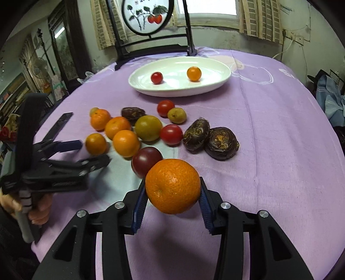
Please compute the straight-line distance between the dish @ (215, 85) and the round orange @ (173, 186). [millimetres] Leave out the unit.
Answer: 211
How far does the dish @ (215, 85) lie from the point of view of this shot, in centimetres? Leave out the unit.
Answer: 22.1
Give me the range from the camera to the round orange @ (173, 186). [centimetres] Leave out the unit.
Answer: 8.7
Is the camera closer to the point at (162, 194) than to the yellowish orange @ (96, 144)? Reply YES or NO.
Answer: YES
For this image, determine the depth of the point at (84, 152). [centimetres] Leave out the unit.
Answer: 20.5
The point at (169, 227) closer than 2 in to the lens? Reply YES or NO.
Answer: NO
